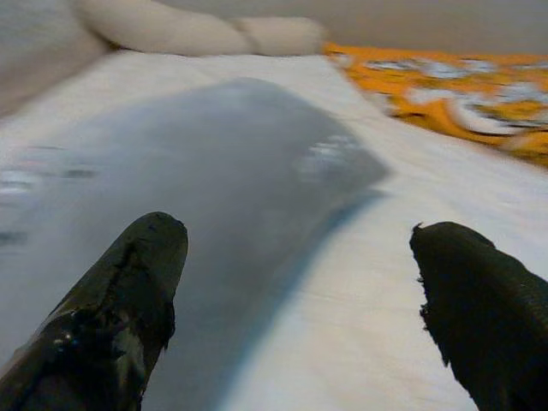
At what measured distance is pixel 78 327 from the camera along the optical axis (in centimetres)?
5.6

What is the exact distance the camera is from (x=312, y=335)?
299 millimetres

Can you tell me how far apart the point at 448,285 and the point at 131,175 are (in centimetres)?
21.4

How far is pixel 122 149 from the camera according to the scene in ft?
0.84

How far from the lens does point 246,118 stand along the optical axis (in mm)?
314

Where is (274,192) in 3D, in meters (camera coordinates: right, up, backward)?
(0.000, 0.009, -0.280)

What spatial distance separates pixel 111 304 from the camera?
6.2cm

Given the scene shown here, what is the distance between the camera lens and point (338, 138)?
37.3 centimetres

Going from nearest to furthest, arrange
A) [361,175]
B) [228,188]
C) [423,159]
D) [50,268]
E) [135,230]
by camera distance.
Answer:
[135,230] → [50,268] → [228,188] → [361,175] → [423,159]

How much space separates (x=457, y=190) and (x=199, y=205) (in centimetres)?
40.7

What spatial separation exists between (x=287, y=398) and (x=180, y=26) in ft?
3.29

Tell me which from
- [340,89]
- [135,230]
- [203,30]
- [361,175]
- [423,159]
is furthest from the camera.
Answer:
[203,30]

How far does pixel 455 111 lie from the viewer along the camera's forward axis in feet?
2.08

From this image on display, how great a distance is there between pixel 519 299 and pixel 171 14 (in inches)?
44.27

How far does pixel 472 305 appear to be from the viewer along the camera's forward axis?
75mm

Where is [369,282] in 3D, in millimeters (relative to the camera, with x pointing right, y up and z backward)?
(94, -78, -345)

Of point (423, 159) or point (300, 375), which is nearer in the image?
point (300, 375)

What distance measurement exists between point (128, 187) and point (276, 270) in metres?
0.13

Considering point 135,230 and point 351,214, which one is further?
point 351,214

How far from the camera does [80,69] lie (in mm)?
848

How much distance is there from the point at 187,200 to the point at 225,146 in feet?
0.21

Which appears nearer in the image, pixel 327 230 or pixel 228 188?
pixel 228 188

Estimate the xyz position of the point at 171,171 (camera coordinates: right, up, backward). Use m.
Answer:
(-0.073, 0.023, -0.248)
